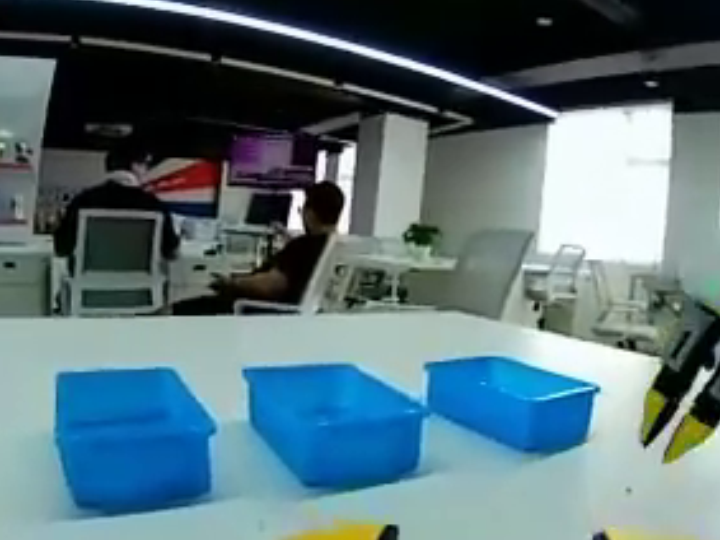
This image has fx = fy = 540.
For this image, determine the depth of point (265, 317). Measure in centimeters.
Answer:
117.7 centimeters
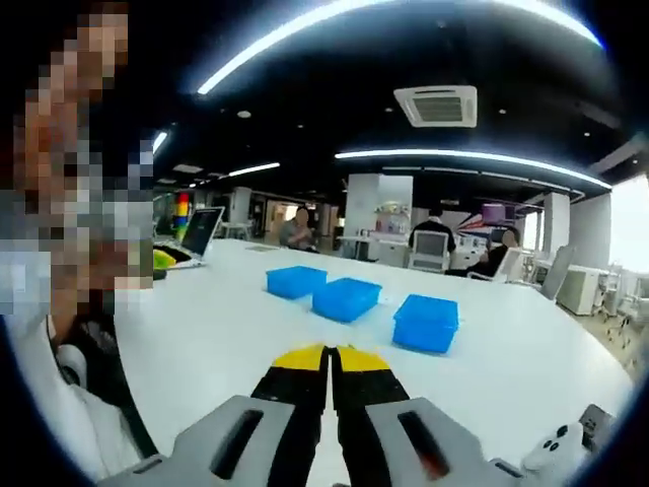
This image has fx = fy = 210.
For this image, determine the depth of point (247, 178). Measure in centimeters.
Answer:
485.7 centimeters
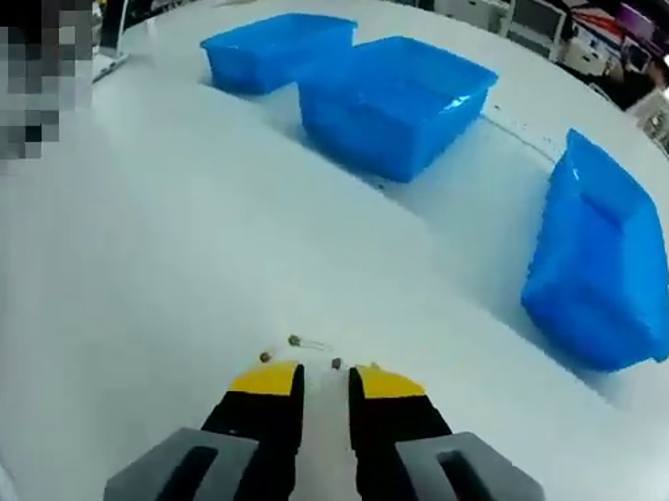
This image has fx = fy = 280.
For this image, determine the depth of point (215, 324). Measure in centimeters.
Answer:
14.2 centimeters
